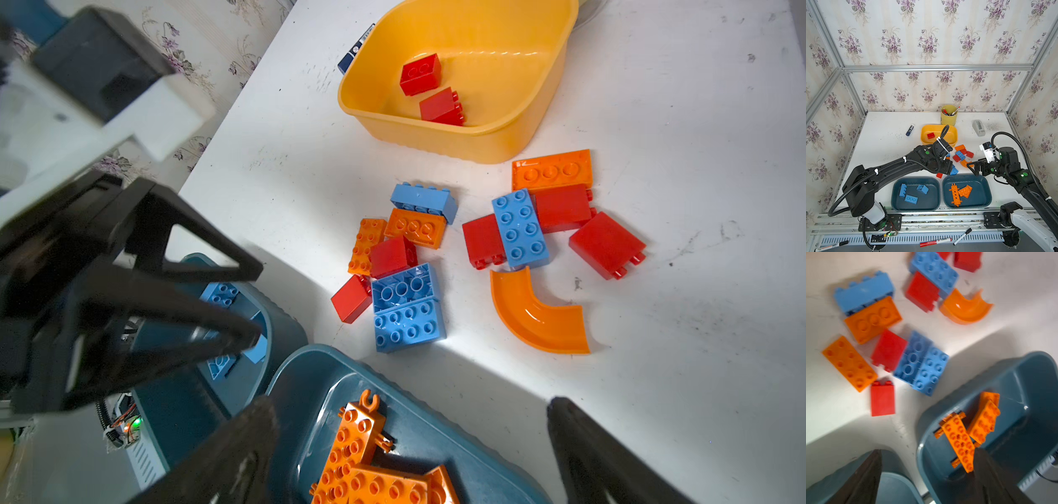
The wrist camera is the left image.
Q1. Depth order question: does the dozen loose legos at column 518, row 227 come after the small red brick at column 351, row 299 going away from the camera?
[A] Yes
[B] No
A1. [B]

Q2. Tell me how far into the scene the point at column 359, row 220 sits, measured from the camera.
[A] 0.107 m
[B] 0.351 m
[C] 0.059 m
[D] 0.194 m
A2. [B]

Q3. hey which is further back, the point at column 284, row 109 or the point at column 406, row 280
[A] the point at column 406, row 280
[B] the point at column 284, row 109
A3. [B]

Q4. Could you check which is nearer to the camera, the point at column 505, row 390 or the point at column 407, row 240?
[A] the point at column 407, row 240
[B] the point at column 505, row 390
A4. [B]

